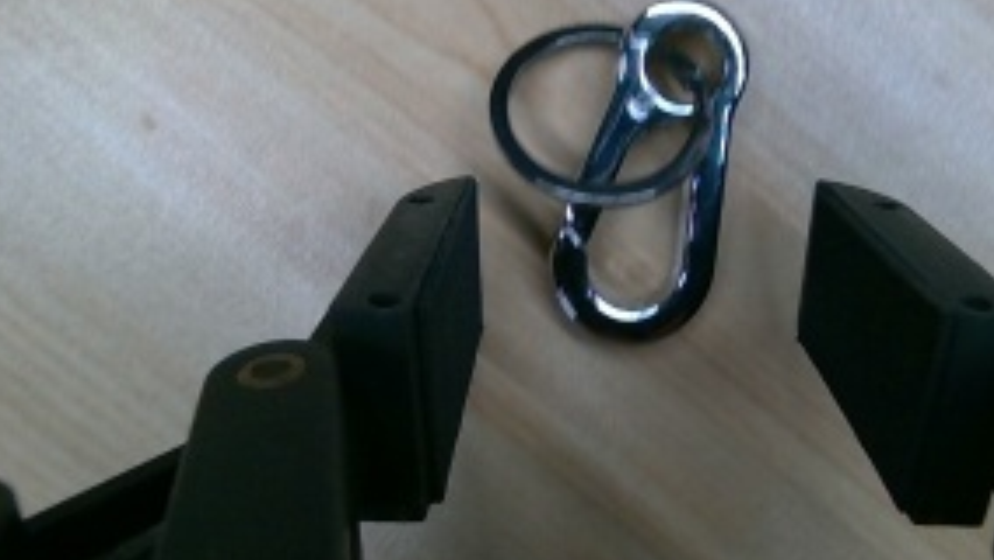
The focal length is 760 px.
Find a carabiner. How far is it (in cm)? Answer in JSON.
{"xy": [677, 19], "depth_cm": 10.7}
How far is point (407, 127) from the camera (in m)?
0.111
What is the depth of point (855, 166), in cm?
11.3
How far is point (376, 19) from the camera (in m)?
0.110
